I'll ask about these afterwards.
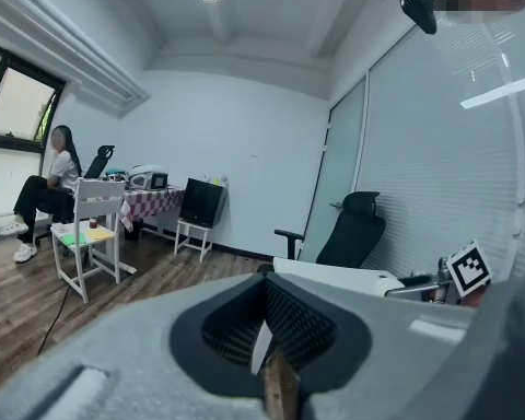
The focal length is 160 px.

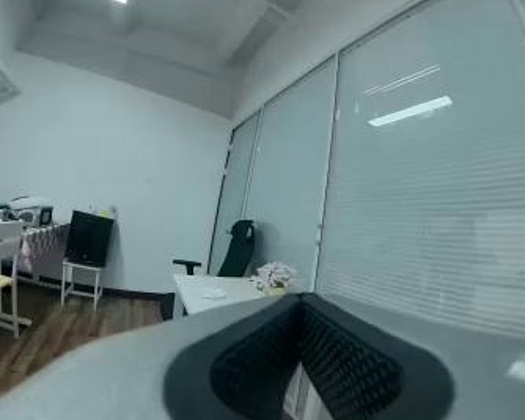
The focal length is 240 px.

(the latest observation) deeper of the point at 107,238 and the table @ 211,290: the point at 107,238
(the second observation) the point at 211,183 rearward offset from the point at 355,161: 2.0 meters
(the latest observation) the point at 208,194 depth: 3.1 meters
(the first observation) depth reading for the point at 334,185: 1.6 meters
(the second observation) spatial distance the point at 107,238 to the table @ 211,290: 1.6 meters
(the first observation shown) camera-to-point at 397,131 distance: 0.8 meters
